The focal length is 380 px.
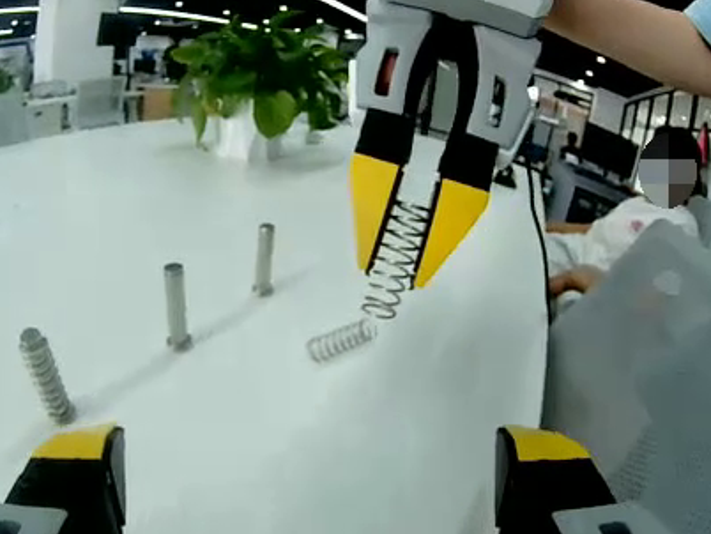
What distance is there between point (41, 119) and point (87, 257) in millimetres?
2903

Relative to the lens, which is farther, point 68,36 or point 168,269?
point 68,36

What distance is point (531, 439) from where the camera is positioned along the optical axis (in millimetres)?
92

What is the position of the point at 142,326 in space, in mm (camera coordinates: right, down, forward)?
(-147, 42, 228)

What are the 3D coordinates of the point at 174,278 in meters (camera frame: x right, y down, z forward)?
(-0.102, 0.006, 0.195)

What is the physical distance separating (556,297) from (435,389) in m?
0.686

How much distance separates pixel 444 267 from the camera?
0.410 meters

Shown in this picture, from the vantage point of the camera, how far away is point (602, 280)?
12.19 inches

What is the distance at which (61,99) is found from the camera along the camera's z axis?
2063 millimetres

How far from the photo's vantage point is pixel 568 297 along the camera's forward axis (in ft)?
2.544

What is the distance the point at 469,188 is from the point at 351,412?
140 mm

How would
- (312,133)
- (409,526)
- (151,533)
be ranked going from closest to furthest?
1. (151,533)
2. (409,526)
3. (312,133)

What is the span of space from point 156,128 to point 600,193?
2.836m

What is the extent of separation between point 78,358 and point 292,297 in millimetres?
172

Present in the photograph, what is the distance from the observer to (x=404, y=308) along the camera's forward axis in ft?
1.050

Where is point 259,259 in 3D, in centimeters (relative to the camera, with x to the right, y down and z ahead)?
(-7.4, -0.6, 28.1)

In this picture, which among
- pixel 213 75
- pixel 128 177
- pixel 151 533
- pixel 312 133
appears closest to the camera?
pixel 151 533

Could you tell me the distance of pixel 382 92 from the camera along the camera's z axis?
6.01 inches

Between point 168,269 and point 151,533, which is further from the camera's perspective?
point 168,269

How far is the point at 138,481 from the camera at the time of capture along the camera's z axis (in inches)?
5.21

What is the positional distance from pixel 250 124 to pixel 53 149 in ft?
1.659

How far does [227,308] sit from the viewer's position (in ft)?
0.883

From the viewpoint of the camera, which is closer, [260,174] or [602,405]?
[602,405]
